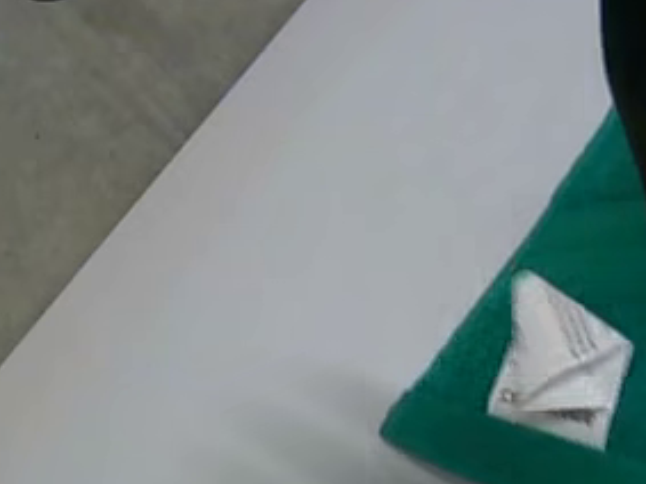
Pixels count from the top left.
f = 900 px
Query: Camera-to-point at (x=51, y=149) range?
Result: Around 0.653 metres
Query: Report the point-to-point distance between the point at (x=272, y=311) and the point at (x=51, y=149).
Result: Around 0.301 metres
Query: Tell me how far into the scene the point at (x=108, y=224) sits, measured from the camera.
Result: Around 0.680 metres
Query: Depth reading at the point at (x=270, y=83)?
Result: Around 0.660 metres
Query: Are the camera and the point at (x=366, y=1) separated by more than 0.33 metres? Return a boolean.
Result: True
